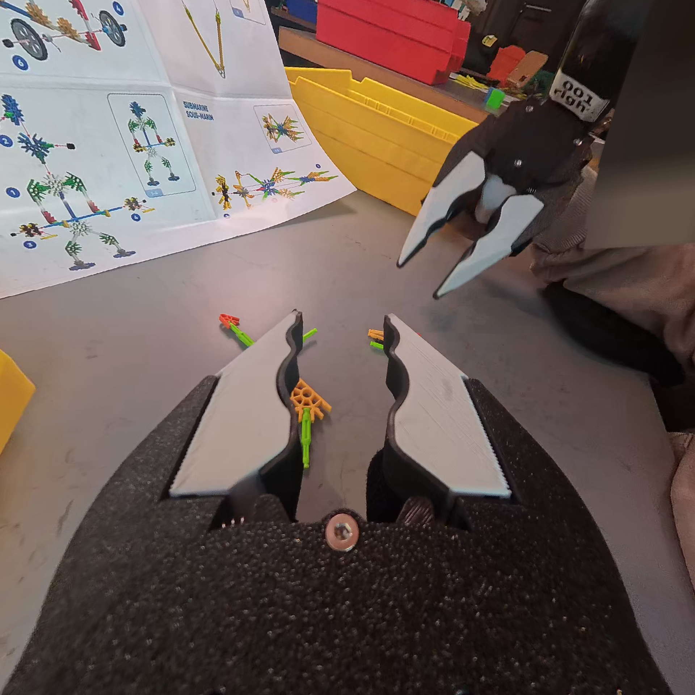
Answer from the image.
The sleeve near (620,282) and the yellow bin near (376,124): distance, in m? Use a full sentence. -> The Euclidean distance from the sleeve near (620,282) to the yellow bin near (376,124) measures 0.356 m.
Let me know whether the white instruction sheet near (150,131) is farther from the camera than 0.4 m. -> No
Need the closer of point (142,359) and the yellow bin near (376,124) to the camera. Use a full sentence. -> In the depth comparison of point (142,359) and the yellow bin near (376,124), the closer one is point (142,359).
Give me the range from the camera to the sleeve near (620,282). (Unit: m) Use a full sentence. -> The distance between the lens and the sleeve near (620,282) is 0.339 m.
At what distance from the camera does point (387,601) appear, in m? Use a full sentence. -> The estimated depth of point (387,601) from the camera is 0.044 m.
Which is closer: point (238,23), point (10,446)? Use a full sentence. -> The nearer to the camera, of point (238,23) and point (10,446), is point (10,446).
